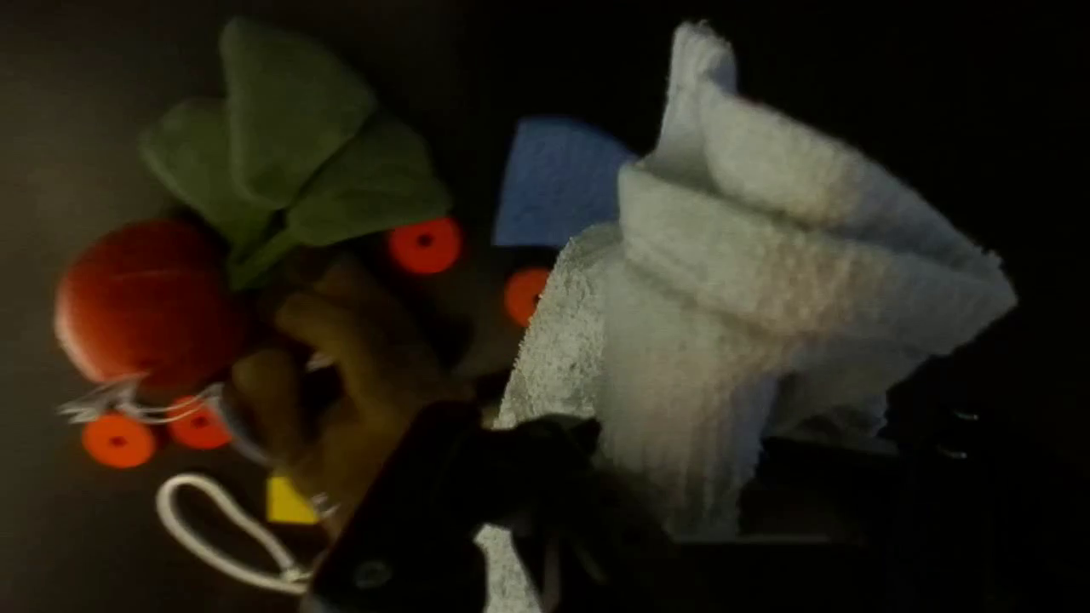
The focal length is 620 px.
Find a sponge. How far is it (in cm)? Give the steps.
Position in the image: (558, 182)
Edge pixels: (549, 245), (580, 122)
Size in pixels = √((580 − 549)² + (245 − 122)²) = 127 px
True size ≈ 6.6 cm
Depth = focal length × true size / size in pixels = 620 × 6.6 / 127 = 32.2 cm
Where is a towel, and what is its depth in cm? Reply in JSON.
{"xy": [749, 281], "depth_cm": 11.1}
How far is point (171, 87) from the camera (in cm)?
29.5
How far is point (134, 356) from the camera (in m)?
0.281
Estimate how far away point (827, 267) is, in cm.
10.7
